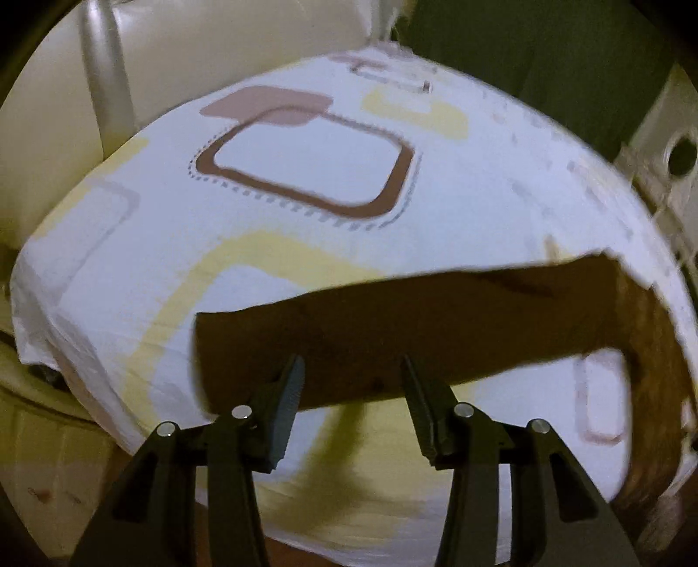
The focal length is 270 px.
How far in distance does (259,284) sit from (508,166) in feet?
1.422

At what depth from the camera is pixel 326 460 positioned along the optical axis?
126 millimetres

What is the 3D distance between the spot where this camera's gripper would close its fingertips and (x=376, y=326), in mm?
48

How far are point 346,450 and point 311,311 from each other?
3.51 inches

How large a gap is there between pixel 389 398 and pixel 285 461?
0.233 ft

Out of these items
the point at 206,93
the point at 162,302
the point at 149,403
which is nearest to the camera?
the point at 149,403

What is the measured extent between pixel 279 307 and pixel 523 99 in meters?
3.004

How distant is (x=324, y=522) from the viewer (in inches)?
4.27

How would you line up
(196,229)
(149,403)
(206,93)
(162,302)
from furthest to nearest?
(206,93)
(196,229)
(162,302)
(149,403)

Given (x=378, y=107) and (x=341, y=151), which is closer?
(x=341, y=151)

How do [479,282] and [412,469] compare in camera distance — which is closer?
[412,469]

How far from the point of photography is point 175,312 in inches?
6.07

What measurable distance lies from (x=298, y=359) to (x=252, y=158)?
9.36 inches

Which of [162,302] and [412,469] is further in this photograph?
[162,302]

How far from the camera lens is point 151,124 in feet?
0.877

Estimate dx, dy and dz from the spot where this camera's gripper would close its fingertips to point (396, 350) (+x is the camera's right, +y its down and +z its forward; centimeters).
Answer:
(2.8, 0.1, 3.6)

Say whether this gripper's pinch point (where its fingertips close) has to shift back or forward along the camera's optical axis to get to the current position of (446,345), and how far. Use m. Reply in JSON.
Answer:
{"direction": "forward", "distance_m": 0.041}

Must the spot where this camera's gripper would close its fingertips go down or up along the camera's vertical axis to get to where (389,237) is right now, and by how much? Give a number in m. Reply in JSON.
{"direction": "up", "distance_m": 0.082}

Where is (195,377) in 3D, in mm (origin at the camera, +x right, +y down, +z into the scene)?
(-94, 50, 136)

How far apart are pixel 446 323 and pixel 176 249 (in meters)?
0.214

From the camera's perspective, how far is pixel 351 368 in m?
0.156

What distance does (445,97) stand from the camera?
21.70 inches

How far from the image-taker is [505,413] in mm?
154

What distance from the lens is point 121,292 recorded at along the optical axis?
0.491 ft

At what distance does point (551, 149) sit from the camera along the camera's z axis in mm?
543

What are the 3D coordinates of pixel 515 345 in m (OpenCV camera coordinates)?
(0.129, 0.040, 0.180)

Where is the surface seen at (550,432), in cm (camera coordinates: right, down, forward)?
(6.4, 4.5, 6.0)
